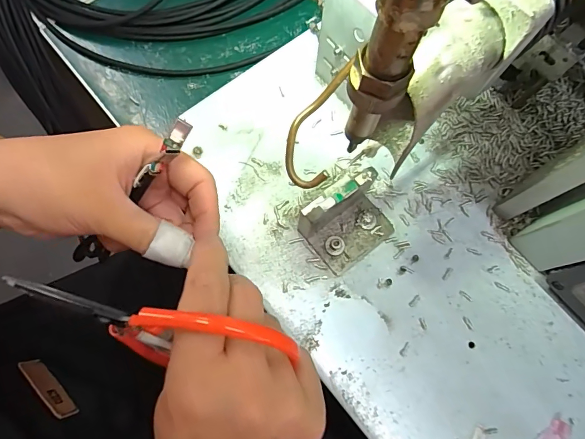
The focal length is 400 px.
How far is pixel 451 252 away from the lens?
10.13 inches

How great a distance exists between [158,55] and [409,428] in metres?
0.309

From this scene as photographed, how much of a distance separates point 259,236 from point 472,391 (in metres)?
0.158

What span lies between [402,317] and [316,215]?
3.45 inches

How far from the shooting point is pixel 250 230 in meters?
0.256

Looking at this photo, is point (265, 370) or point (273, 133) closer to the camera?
point (265, 370)

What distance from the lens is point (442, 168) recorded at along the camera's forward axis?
27.4 centimetres

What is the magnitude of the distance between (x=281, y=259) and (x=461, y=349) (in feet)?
0.402

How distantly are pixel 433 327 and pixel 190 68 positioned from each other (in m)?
0.253

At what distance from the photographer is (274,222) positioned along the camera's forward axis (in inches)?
10.15

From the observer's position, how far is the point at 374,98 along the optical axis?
0.425 feet

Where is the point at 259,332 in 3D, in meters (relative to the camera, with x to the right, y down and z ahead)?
(-0.013, 0.045, 0.157)

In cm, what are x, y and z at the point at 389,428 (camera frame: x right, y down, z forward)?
(5.5, 11.9, 22.6)

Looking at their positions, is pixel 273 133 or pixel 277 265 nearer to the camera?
pixel 277 265

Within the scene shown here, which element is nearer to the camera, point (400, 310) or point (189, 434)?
point (189, 434)

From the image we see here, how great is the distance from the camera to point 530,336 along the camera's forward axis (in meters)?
0.245

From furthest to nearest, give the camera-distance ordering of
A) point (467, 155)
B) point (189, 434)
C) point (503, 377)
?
point (467, 155) > point (503, 377) > point (189, 434)

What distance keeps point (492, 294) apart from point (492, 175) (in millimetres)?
82

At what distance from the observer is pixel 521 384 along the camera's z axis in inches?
9.28

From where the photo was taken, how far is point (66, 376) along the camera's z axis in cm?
35.3

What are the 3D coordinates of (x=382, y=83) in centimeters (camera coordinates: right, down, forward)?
(2.8, -4.2, 12.3)

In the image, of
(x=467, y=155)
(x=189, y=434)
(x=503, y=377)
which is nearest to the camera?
(x=189, y=434)

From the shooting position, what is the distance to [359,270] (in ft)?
0.824
